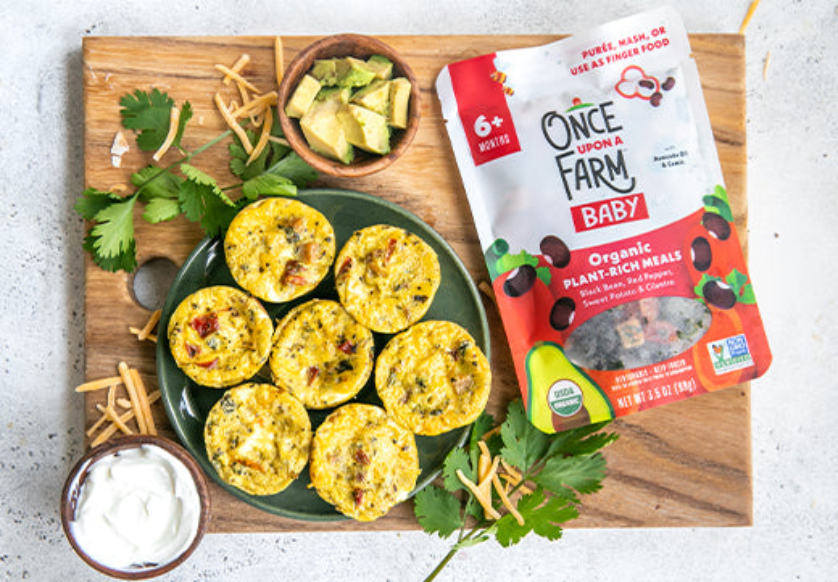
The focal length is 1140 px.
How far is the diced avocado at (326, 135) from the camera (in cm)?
64.9
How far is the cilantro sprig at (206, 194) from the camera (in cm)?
66.7
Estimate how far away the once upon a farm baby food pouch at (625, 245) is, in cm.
68.1
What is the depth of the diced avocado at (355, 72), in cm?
65.0
